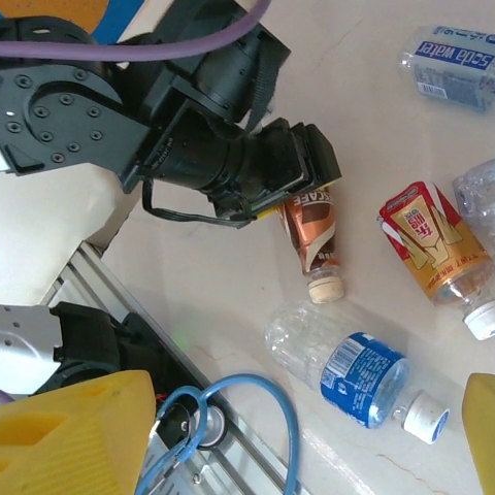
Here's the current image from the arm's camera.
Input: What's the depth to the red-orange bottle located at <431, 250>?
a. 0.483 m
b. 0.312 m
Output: b. 0.312 m
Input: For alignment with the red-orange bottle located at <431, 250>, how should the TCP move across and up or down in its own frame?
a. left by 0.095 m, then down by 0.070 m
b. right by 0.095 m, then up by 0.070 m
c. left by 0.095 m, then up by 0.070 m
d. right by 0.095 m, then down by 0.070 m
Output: d. right by 0.095 m, then down by 0.070 m
